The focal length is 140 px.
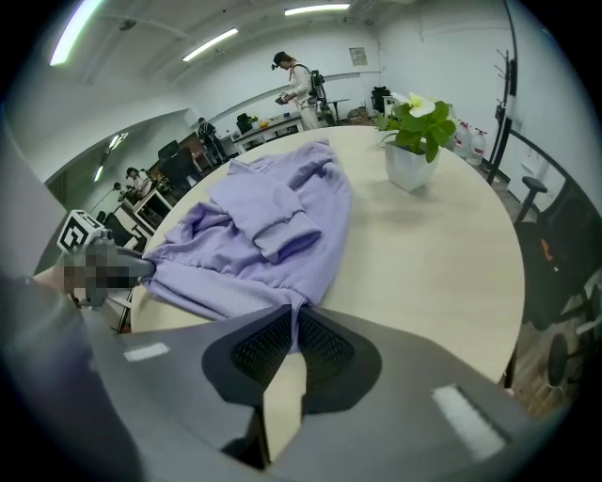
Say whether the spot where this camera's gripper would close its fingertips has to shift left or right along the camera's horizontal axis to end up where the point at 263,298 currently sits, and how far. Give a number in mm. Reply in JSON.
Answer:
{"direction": "left", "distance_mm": 26}

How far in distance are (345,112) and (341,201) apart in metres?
5.03

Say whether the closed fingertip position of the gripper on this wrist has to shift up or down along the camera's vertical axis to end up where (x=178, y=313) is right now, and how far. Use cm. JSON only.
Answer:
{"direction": "down", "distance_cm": 6.8}

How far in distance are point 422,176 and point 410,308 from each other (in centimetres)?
18.7

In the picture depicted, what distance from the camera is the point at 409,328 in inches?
3.86

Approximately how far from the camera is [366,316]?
0.12m

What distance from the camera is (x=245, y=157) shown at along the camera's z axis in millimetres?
604

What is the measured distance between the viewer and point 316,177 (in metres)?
0.25

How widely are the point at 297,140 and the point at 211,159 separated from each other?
542.2 centimetres

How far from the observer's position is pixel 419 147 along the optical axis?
13.2 centimetres

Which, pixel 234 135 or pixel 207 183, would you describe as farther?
pixel 234 135

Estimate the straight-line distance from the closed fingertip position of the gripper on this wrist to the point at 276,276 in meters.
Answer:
0.04

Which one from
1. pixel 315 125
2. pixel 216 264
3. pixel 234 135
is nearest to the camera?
pixel 216 264

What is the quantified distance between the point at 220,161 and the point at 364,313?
5034 millimetres

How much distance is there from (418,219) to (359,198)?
0.307 ft

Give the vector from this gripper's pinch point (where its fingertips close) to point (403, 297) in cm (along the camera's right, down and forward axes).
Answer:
(11.1, 0.7, 1.0)

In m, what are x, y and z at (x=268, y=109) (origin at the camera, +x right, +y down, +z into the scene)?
(-0.868, -3.705, 3.293)

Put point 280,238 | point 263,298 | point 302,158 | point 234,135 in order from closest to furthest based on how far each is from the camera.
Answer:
point 263,298 < point 280,238 < point 302,158 < point 234,135

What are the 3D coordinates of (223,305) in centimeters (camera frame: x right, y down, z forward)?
(-8.0, 7.4, 13.4)

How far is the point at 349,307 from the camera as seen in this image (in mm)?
128

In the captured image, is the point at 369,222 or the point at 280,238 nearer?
the point at 280,238

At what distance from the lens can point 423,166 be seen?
0.492ft

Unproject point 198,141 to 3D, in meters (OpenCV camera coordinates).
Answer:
(-3.356, -3.210, 3.696)

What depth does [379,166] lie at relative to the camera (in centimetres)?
26.2

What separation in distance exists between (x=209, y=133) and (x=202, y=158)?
1.46 m

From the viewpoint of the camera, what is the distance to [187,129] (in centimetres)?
327.8

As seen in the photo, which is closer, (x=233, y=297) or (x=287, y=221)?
(x=233, y=297)
